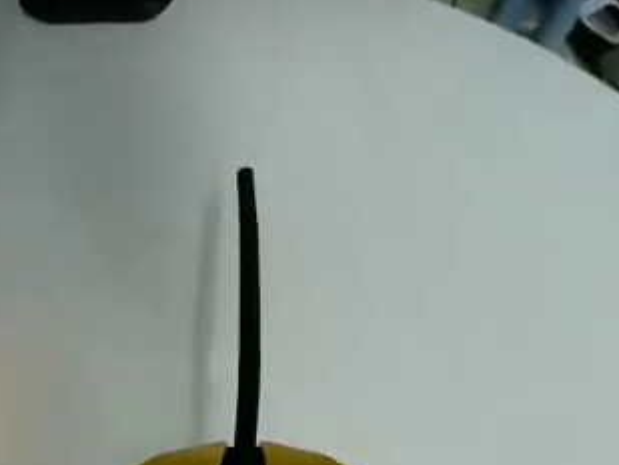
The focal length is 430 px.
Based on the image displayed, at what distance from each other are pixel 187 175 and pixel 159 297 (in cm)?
5.7

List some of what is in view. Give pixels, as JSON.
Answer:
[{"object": "cable", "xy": [247, 323]}]

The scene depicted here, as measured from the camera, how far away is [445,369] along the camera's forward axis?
179 millimetres

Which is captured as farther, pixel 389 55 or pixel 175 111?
pixel 389 55

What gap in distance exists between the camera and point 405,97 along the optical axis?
0.830 feet

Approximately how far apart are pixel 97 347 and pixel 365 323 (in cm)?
10.8

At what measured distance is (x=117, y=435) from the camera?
0.408 feet

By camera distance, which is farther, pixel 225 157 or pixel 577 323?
pixel 577 323

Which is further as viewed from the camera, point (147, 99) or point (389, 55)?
point (389, 55)

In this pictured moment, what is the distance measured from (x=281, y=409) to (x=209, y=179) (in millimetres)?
102

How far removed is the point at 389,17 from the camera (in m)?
0.297

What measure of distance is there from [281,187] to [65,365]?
0.390ft

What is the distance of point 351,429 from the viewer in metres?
0.154

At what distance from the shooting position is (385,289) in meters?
0.186

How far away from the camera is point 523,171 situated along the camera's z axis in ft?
0.869

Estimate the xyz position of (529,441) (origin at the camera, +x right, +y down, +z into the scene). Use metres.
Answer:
(0.119, 0.104, 0.178)

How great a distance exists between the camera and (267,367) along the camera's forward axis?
15.4 cm

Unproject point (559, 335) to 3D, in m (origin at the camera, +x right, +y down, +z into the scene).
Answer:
(0.150, 0.058, 0.214)
